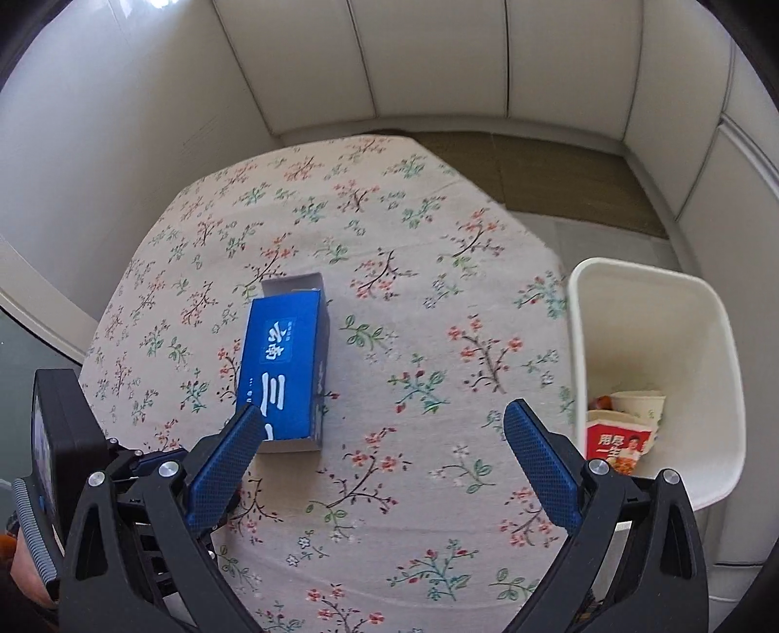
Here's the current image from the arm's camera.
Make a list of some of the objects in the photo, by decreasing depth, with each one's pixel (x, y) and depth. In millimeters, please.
1. red paper cup: [619, 439], 261 mm
2. blue cardboard box: [282, 372], 180 mm

